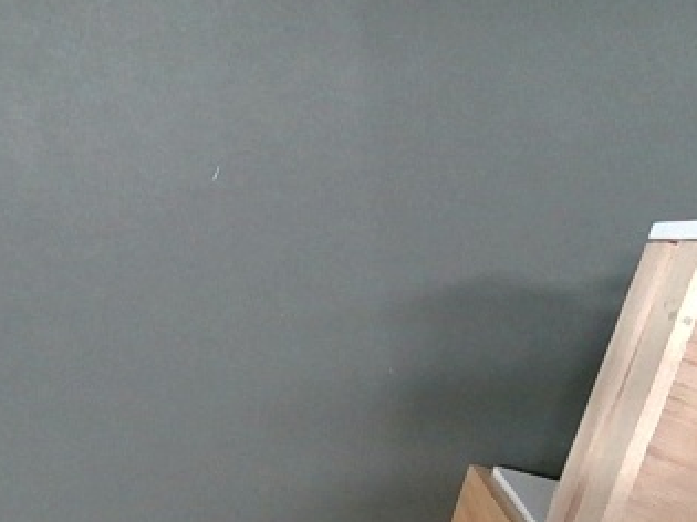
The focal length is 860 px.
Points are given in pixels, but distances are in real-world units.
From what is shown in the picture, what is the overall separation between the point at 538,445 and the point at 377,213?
190mm

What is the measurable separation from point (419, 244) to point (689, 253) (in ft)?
0.605

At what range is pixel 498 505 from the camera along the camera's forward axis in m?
0.496

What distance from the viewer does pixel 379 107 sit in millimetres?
554

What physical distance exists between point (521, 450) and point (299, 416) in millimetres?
150

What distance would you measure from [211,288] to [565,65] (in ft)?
0.851

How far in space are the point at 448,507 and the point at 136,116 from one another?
33.0 centimetres

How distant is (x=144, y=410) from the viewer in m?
0.559

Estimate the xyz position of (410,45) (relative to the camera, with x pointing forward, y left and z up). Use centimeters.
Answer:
(55.2, -3.6, 13.0)

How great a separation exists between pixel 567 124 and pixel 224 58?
0.711 ft

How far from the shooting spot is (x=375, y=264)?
0.561 meters

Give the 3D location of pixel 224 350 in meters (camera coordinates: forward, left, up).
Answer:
(0.559, 0.082, -0.059)

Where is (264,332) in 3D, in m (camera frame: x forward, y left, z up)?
(0.560, 0.056, -0.048)

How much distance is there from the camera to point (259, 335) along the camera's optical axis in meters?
0.560

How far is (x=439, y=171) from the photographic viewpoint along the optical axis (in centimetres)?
55.9

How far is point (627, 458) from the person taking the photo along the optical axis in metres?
0.399

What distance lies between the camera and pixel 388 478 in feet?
1.881

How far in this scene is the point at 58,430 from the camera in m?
0.555
